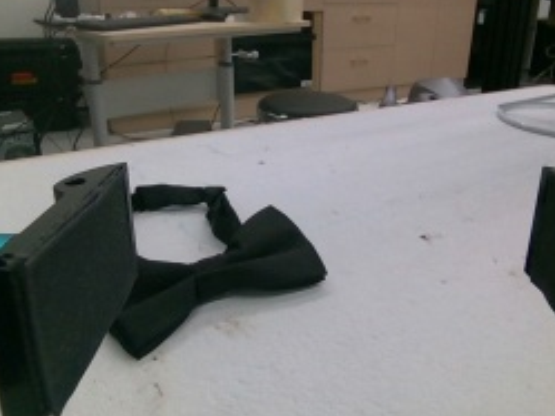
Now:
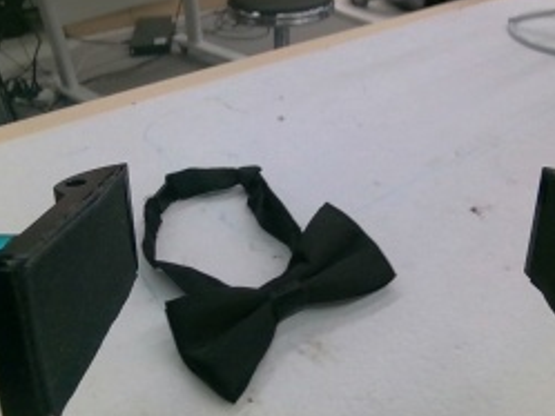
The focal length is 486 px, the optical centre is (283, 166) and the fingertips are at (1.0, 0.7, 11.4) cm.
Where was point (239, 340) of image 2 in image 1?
[155, 307]
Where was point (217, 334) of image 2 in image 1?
[135, 301]
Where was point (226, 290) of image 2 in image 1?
[154, 266]
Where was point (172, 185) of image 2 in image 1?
[142, 197]
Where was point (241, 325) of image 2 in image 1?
[160, 295]
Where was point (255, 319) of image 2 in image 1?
[175, 290]
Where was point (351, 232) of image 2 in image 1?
[289, 232]
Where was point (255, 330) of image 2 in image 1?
[173, 300]
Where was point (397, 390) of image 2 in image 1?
[302, 365]
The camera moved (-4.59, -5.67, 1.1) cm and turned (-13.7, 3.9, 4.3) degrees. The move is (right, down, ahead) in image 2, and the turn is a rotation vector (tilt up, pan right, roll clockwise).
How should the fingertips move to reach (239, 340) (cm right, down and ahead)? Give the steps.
Same point in image 1: (155, 307)
Lens distortion: small
Without the rotation = (155, 307) rotated by (13.7, -3.9, -4.3) degrees = (131, 199)
Shift in y = 199 - 340 = -141 px
Pixels from centre = 199 - 166 = 33 px
Depth = (focal length · move down - pixels from centre · move ahead) / shift = (486 · (-5.67) - 33 · 1.1) / (-141) = (-2755.62 - 36.3) / (-141) = -2791.92 / (-141) = 19.8 cm
Right of the camera = (x - centre x) · depth / focal length = (239 - 283) · 19.8 / 486 = -1.8 cm
Down from the camera = (y - centre y) · depth / focal length = (340 - 166) · 19.8 / 486 = 7.1 cm
Offset = (right, down, depth) - fingertips = (-1.8, 7.1, 19.8) - (1.0, 0.7, 11.4) = (-2.8, 6.4, 8.4) cm
Between the fingers? no
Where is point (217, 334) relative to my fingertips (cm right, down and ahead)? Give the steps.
Same point in image 1: (135, 301)
Lens distortion: small
Without the rotation = (135, 301) rotated by (13.7, -3.9, -4.3) degrees = (111, 195)
Shift in y = 195 - 334 = -139 px
Pixels from centre = 195 - 166 = 29 px
Depth = (focal length · move down - pixels from centre · move ahead) / shift = (486 · (-5.67) - 29 · 1.1) / (-139) = (-2755.62 - 31.9) / (-139) = -2787.52 / (-139) = 20.1 cm
Right of the camera = (x - centre x) · depth / focal length = (217 - 283) · 20.1 / 486 = -2.7 cm
Down from the camera = (y - centre y) · depth / focal length = (334 - 166) · 20.1 / 486 = 6.9 cm
Offset = (right, down, depth) - fingertips = (-2.7, 6.9, 20.1) - (1.0, 0.7, 11.4) = (-3.7, 6.2, 8.7) cm
Between the fingers? no
